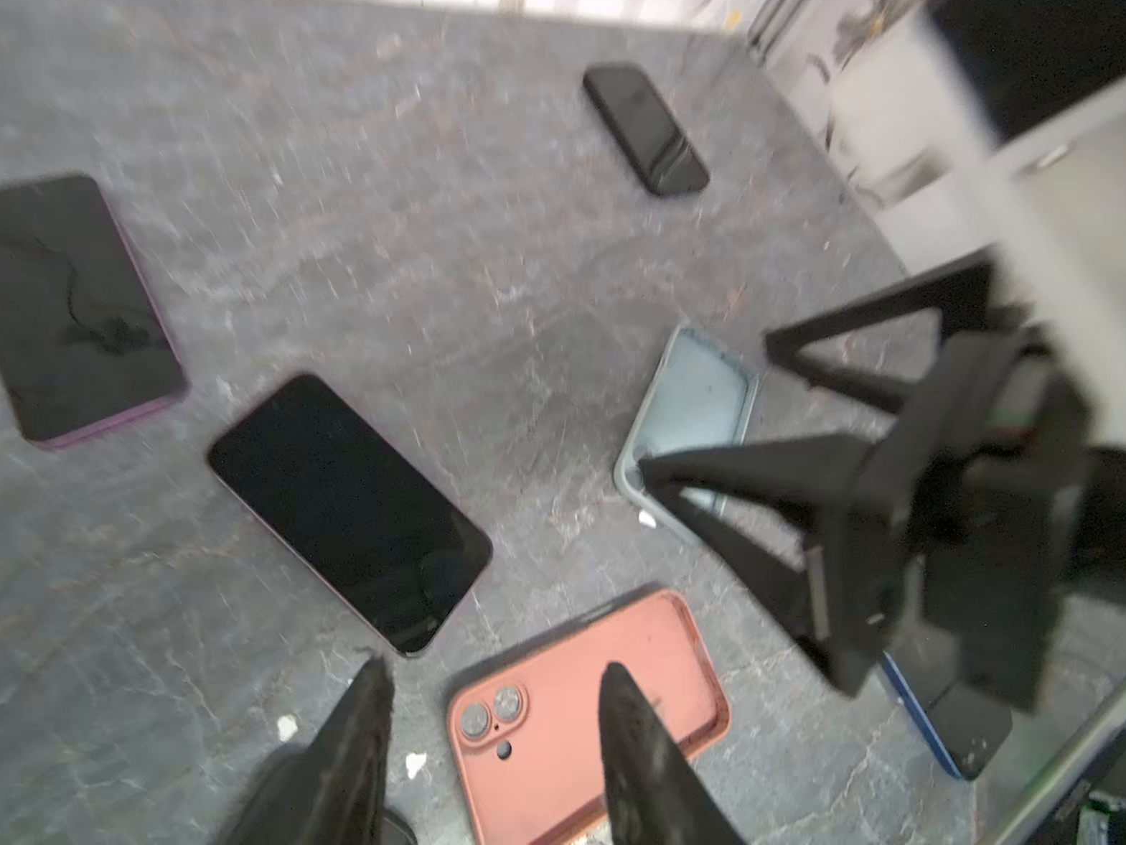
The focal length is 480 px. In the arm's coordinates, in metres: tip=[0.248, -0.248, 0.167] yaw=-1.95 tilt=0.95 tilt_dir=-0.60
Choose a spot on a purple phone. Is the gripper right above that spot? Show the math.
Purple phone: pixel (85, 358)
Spot straight below the gripper: (394, 669)
Offset right in the picture ≈ -0.166 m
Offset up in the picture ≈ 0.134 m
Picture right, in the arm's axes = (cos(yaw), sin(yaw)) = (cos(-1.95), sin(-1.95)) = (-0.370, -0.929)
Picture up, in the arm's axes = (-sin(yaw), cos(yaw)) = (0.929, -0.370)
Move = offset right * picture right + offset up * picture up = -0.166 * (-0.370, -0.929) + 0.134 * (0.929, -0.370) = (0.186, 0.105) m
Goal = tip + move = (0.248, -0.248) + (0.186, 0.105) = (0.434, -0.143) m
Length of the move = sqrt(0.186^2 + 0.105^2) = 0.214 m
Lined up (within 0.02 m)? 0.214 >= 0.02, so no
